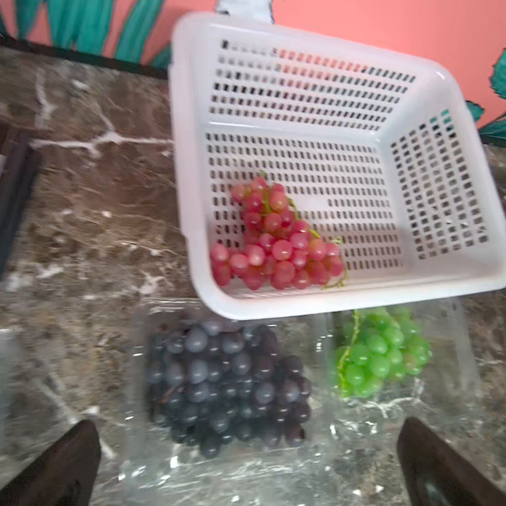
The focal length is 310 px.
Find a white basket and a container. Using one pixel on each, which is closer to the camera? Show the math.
White basket: at (349, 117), depth ≈ 41.6 cm
Container: at (166, 466), depth ≈ 27.6 cm
Comparison: 27.6 < 41.6
Closer: container
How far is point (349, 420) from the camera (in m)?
0.340
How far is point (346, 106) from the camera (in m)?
0.400
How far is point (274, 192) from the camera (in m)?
0.330
